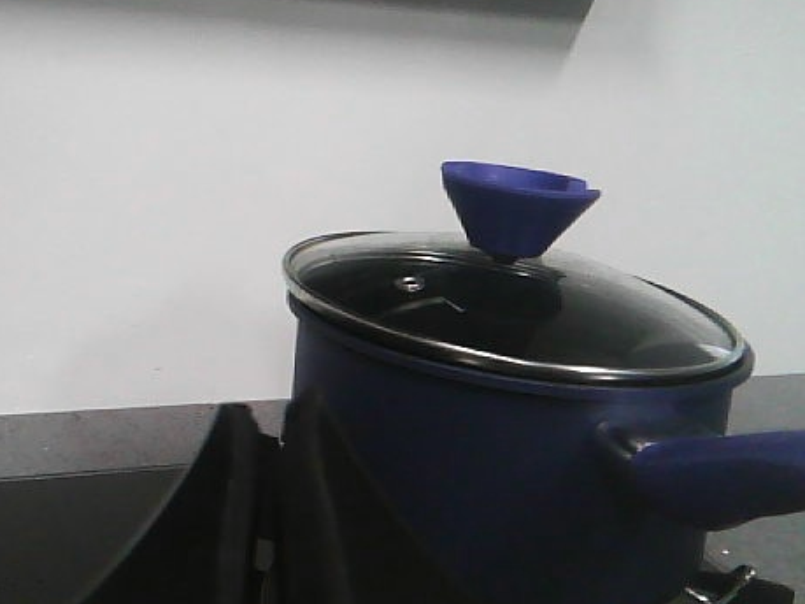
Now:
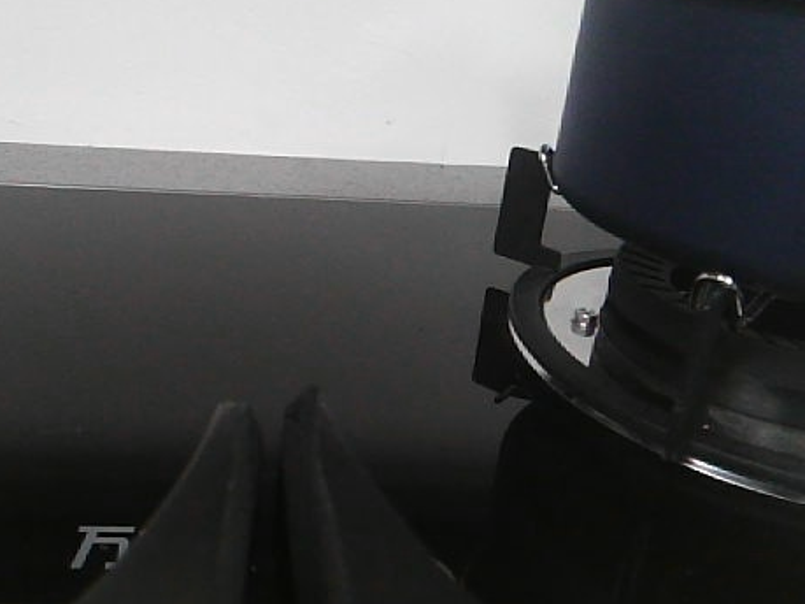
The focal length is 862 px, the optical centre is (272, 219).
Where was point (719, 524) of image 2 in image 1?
out of view
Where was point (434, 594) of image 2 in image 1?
on the gripper
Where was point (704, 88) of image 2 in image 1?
[385, 436]
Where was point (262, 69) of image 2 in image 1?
[27, 329]
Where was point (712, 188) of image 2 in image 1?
[403, 522]
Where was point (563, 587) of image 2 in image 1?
out of view
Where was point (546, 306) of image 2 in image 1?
hidden
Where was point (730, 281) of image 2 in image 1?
out of view
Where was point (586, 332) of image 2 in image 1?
out of view
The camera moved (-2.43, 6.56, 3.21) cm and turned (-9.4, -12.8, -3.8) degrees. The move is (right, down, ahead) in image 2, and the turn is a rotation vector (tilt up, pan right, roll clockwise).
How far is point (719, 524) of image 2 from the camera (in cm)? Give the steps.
In image 1: out of view, so can't triangulate
Estimated depth ≈ 25.3 cm
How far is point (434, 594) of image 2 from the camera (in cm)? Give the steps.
In image 1: it moves with the camera, so can't triangulate
Estimated depth ≈ 7.2 cm
